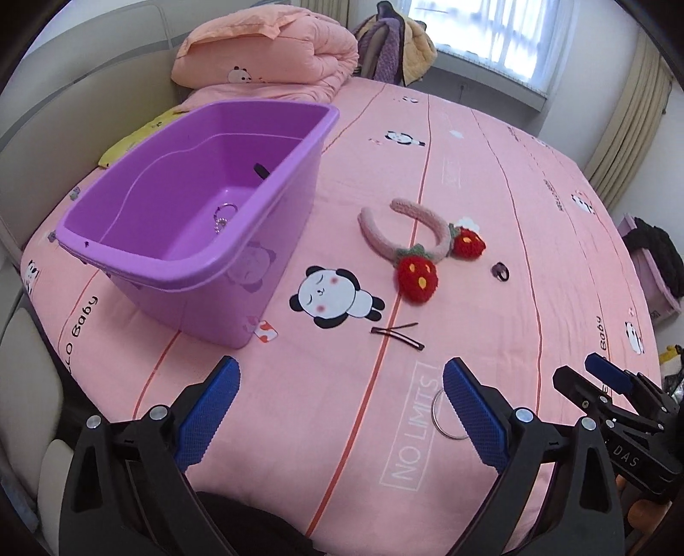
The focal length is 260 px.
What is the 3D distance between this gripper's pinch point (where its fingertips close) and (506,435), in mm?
88

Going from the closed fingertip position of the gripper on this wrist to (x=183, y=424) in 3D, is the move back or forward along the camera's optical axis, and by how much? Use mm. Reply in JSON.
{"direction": "back", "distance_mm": 68}

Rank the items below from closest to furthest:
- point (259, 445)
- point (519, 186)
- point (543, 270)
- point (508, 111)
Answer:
point (259, 445)
point (543, 270)
point (519, 186)
point (508, 111)

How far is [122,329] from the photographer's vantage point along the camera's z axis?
0.278m

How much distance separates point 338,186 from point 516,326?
41.8cm

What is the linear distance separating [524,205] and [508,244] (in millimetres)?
229

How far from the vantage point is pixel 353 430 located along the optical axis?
0.827 feet

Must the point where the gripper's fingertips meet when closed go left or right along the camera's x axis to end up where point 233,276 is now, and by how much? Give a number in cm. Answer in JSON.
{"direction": "left", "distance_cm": 8.7}

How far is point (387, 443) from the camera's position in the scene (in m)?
0.245

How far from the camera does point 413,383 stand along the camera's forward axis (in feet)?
0.951

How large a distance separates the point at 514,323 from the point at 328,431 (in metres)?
0.317

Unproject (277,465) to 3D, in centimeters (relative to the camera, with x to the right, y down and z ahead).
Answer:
(-6.9, 18.8, 22.1)

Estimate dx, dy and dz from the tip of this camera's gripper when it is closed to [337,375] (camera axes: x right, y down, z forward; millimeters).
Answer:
(-6, 68, 159)

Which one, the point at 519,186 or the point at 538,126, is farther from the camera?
the point at 538,126

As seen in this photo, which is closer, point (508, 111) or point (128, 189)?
point (128, 189)

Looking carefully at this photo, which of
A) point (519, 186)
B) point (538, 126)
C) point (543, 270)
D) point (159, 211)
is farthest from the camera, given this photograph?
point (538, 126)

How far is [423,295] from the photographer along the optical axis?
0.334 meters

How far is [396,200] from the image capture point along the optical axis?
18.45 inches

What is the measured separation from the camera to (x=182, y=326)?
0.274 m

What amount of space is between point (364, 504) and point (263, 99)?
0.577 m

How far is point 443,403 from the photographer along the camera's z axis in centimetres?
27.6

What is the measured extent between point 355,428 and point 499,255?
40.0 centimetres

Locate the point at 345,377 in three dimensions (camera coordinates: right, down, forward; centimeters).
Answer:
(0.3, 10.5, 28.8)

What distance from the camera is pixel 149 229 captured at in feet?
1.008

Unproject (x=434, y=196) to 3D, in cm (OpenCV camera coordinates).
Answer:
(19.7, -19.3, 51.8)

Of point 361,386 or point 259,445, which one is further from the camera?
point 361,386

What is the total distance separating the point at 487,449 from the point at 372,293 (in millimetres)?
296
